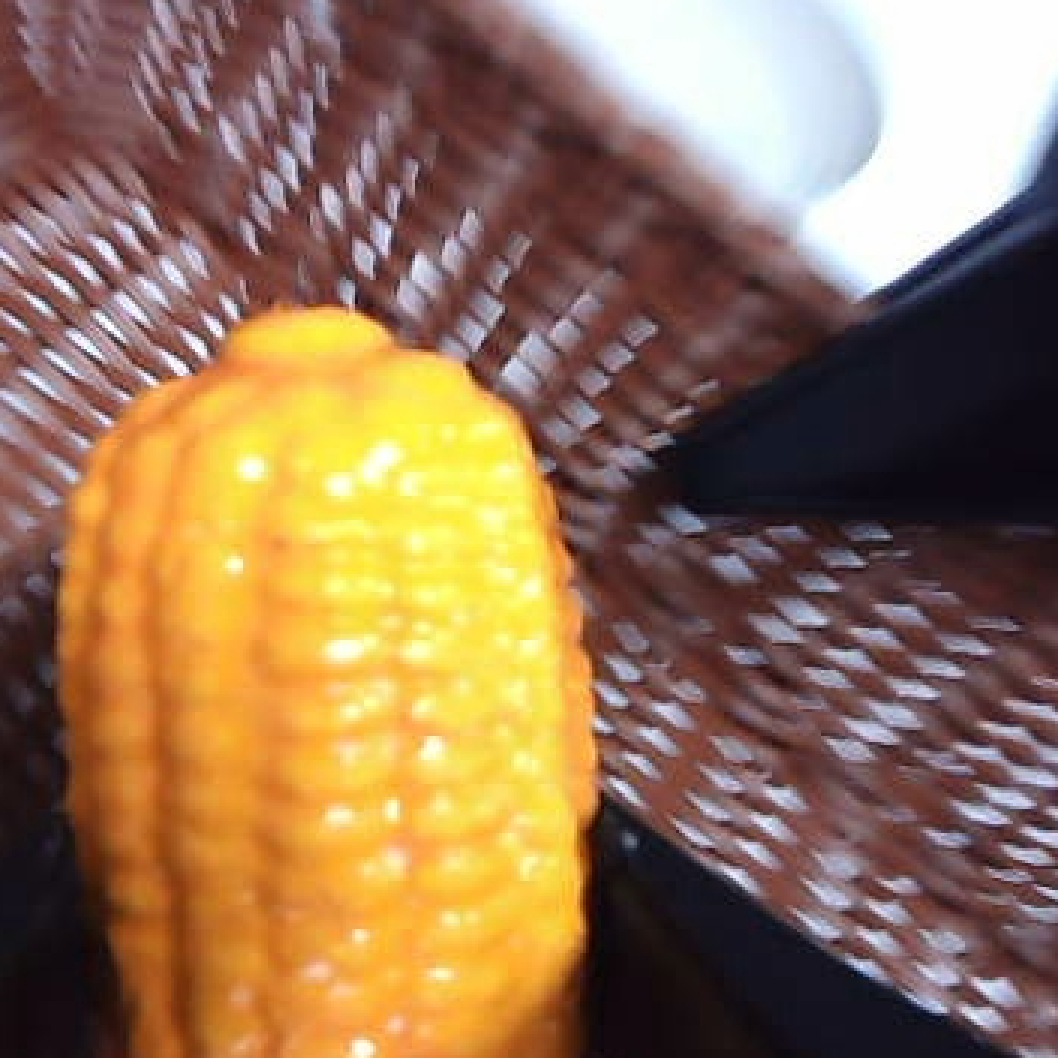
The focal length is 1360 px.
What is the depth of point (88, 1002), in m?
0.12
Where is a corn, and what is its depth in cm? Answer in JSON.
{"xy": [326, 671], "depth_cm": 10.6}
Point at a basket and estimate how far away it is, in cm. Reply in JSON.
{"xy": [184, 55], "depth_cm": 22.9}
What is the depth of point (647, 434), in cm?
21.5
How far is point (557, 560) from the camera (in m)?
0.12
